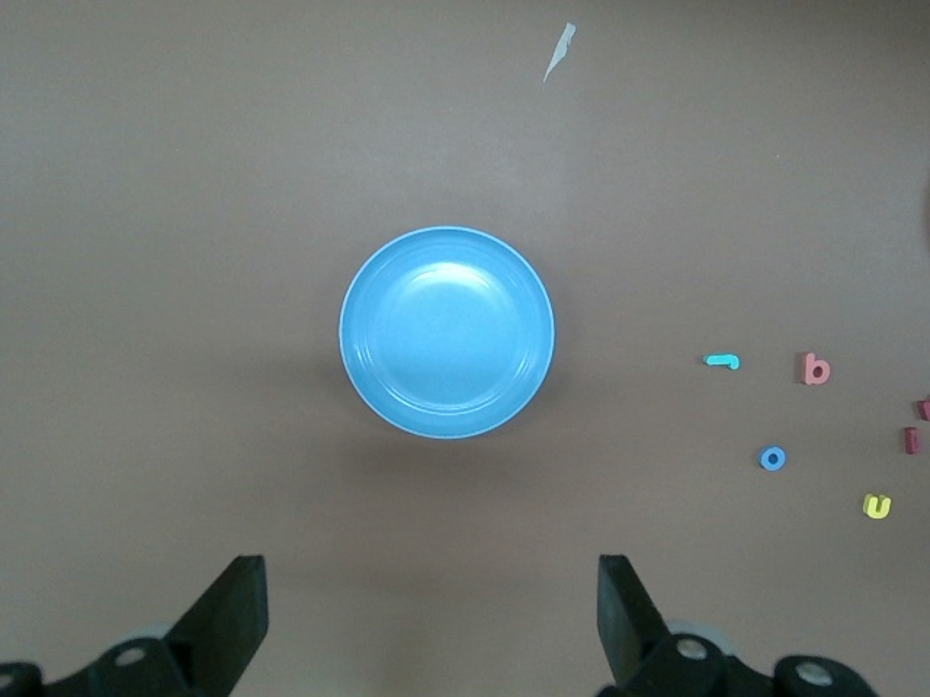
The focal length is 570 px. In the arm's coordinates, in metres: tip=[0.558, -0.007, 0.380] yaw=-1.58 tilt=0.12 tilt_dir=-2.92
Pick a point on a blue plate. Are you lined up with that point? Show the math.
Blue plate: pixel (446, 325)
Where the gripper would land: (447, 340)
Gap right in the picture ≈ 0.000 m
Gap up in the picture ≈ 0.014 m
Picture right, in the arm's axes = (cos(yaw), sin(yaw)) = (cos(-1.58), sin(-1.58)) = (-0.009, -1.000)
Picture up, in the arm's axes = (-sin(yaw), cos(yaw)) = (1.000, -0.009)
Move = gap right × picture right + gap up × picture up = 0.000 × (-0.009, -1.000) + 0.014 × (1.000, -0.009) = (0.014, 0.000) m
New position = tip + move = (0.558, -0.007) + (0.014, 0.000) = (0.572, -0.007) m
Length of the move = √(0.014² + 0.000²) = 0.014 m
Lined up (within 0.02 m)? 0.014 < 0.02, so yes
